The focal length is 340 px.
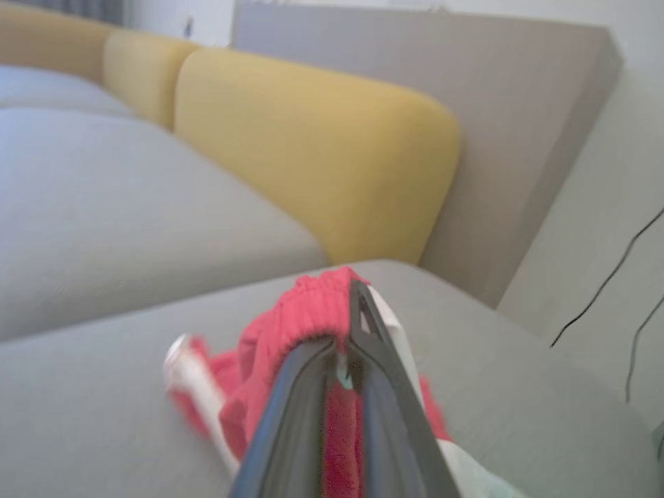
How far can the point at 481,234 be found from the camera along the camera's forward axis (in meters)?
0.859

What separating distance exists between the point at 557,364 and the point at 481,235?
1.446ft

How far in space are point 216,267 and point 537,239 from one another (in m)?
0.910

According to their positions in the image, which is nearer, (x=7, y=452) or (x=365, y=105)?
(x=7, y=452)

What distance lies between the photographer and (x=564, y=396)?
0.403 meters

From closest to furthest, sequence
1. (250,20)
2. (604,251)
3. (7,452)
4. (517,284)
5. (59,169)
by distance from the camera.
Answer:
(7,452), (59,169), (604,251), (517,284), (250,20)

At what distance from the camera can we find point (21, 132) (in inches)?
33.57

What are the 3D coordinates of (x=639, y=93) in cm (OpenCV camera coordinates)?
(73.4, -37.5, 77.1)

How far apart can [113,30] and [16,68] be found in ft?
2.050

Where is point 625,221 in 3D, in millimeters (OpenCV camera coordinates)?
(738, -70, 814)

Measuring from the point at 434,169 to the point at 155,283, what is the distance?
0.624 meters

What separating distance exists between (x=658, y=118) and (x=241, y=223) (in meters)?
0.978

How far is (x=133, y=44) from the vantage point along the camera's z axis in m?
1.702

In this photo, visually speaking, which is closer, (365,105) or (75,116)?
(365,105)

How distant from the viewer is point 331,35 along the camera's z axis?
3.830ft

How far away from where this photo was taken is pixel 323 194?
799 millimetres

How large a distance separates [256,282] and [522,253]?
2.585ft

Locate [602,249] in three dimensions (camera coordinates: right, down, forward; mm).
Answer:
(712, 0, 854)

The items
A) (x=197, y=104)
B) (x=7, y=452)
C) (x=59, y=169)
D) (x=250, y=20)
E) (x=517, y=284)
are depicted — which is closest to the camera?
(x=7, y=452)

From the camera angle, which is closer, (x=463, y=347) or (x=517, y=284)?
(x=463, y=347)

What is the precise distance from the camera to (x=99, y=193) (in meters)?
0.626

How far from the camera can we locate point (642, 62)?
2.497 feet

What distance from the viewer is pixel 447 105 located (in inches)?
34.75
